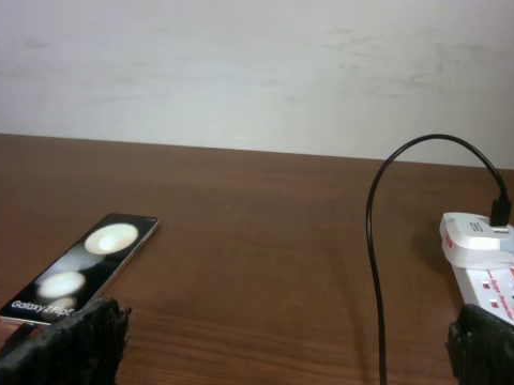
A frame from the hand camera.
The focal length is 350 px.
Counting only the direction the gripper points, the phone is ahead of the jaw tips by 0.196 m.
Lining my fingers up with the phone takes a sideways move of 0.212 m left.
